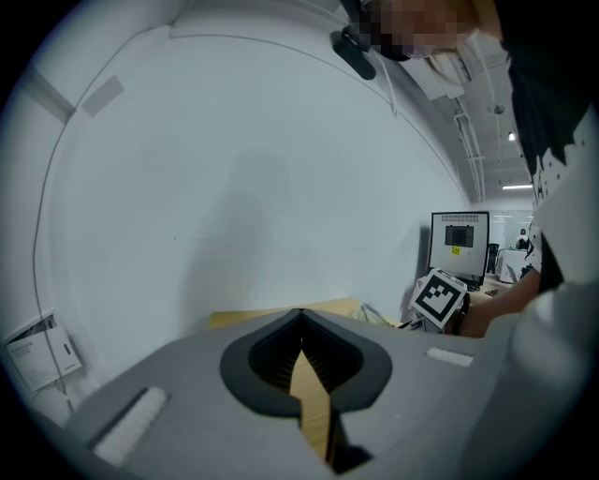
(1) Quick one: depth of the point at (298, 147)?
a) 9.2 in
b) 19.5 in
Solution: b)
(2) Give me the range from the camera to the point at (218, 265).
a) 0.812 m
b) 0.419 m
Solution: b)
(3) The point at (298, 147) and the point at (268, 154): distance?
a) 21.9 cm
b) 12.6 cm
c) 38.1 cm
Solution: b)
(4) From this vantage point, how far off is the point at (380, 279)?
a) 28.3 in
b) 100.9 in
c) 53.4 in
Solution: a)
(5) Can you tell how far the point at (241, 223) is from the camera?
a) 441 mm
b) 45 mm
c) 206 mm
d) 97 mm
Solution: a)
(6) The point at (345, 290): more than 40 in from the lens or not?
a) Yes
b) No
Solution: b)
